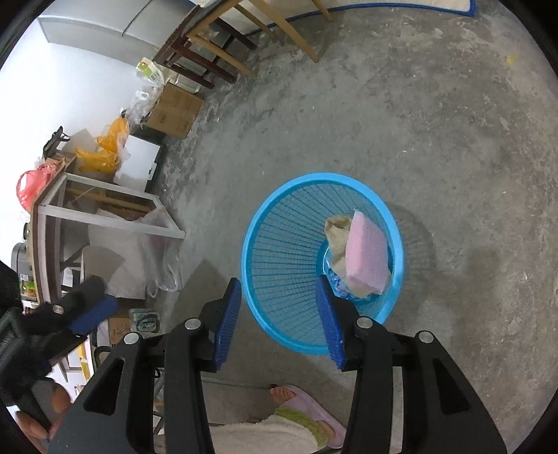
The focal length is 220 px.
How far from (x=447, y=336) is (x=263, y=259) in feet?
1.323

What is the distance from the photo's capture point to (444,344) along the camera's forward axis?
28.3 centimetres

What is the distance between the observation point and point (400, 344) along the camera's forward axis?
0.203ft

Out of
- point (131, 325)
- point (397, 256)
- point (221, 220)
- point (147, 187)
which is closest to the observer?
point (397, 256)

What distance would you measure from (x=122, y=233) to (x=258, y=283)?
1228 millimetres

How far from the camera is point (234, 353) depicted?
24.92 inches

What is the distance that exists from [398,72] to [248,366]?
0.990 m

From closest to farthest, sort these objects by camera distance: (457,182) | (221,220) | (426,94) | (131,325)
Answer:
(457,182) < (426,94) < (221,220) < (131,325)

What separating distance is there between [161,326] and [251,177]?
3.270 ft

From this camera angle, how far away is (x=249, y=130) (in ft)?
2.465

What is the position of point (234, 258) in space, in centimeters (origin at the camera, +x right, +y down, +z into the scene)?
(-13.8, 9.1, 69.3)

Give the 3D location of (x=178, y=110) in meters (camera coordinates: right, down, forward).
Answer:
(-0.577, -0.707, 1.022)

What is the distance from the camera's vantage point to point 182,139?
3.836 ft

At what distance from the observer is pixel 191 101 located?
3.427 feet

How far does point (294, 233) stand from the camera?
40.2cm

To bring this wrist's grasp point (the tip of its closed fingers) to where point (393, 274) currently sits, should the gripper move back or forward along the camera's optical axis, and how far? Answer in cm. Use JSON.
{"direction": "forward", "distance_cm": 7.0}

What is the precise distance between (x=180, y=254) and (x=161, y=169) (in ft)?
2.492

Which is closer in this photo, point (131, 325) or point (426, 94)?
point (426, 94)

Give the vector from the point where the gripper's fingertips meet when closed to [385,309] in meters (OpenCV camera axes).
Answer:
(0.113, 0.045, 0.063)

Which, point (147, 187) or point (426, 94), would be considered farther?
point (147, 187)

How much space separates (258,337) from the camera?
22.89 inches

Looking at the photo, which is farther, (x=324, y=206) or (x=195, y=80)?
(x=195, y=80)

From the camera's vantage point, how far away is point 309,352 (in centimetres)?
25.2

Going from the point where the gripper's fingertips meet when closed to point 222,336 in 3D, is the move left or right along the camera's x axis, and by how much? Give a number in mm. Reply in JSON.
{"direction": "left", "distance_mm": 23}

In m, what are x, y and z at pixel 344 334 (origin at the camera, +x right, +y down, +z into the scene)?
(0.025, 0.038, 0.070)

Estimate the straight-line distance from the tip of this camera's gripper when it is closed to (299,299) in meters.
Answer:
0.280

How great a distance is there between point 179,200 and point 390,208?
97.1 centimetres
